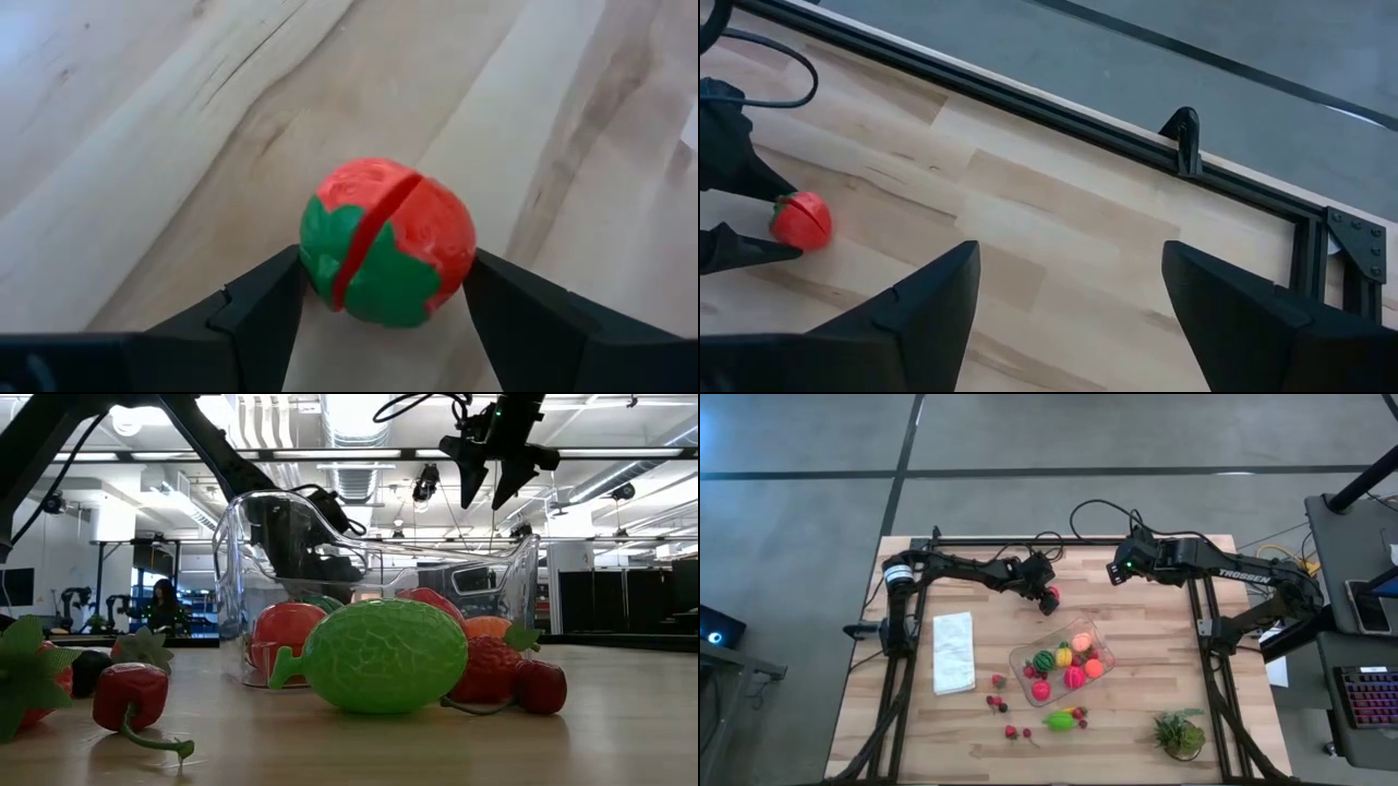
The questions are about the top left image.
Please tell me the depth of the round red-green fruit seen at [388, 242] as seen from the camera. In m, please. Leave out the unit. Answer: 0.080
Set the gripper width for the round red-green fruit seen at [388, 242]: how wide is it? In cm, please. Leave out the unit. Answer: 4.4
